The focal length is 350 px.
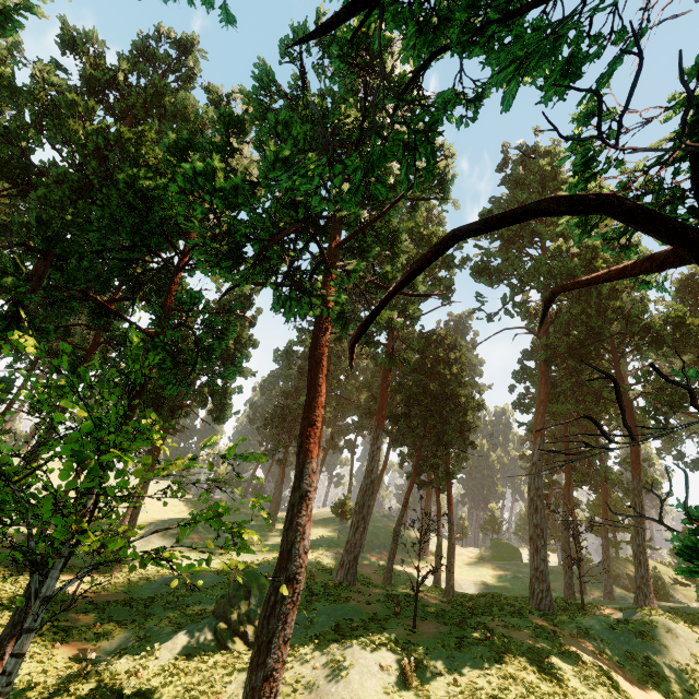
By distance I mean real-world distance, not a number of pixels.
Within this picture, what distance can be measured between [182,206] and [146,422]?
488cm

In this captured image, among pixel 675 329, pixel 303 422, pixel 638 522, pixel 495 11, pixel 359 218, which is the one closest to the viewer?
pixel 495 11

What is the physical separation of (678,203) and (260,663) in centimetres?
1270

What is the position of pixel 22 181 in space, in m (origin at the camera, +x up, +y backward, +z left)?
(8.93, -18.61, 17.42)

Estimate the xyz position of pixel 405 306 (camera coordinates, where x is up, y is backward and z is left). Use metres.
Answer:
(3.46, -28.06, -4.52)

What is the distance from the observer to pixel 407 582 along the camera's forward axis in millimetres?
32344

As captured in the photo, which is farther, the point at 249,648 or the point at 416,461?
the point at 416,461

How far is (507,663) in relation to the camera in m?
13.9

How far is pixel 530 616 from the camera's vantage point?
62.2 feet

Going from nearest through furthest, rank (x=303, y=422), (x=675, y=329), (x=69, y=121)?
(x=303, y=422) → (x=69, y=121) → (x=675, y=329)

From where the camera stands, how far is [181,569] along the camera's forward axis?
30.8 ft

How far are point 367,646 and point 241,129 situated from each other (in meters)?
22.4

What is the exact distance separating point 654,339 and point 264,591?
101ft

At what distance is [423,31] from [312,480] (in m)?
10.5

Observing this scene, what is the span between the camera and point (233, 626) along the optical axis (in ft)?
53.9

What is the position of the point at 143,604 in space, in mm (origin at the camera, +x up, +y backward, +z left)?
(-15939, -21844, 12867)

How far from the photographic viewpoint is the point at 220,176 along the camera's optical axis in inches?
297

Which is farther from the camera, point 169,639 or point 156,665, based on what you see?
point 169,639

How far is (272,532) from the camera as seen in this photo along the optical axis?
1809 inches

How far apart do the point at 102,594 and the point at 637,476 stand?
3823 cm

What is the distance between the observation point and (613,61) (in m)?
2.26

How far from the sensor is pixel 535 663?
14.2 meters

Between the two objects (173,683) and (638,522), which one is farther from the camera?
(638,522)
